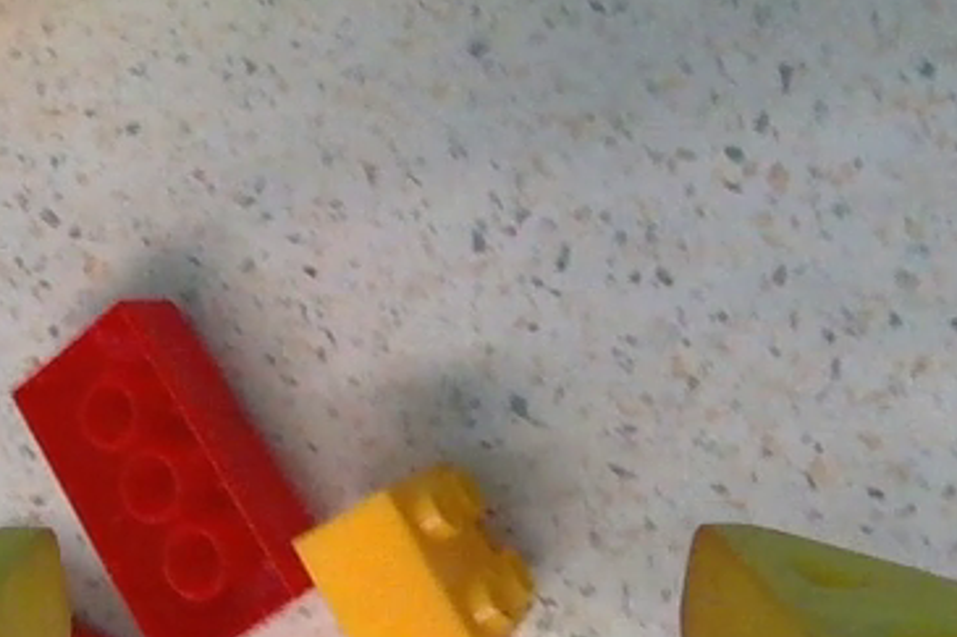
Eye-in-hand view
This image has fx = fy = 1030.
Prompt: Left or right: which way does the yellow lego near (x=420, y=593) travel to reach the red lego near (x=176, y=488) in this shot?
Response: left

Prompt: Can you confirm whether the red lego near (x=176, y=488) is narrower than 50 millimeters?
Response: Yes

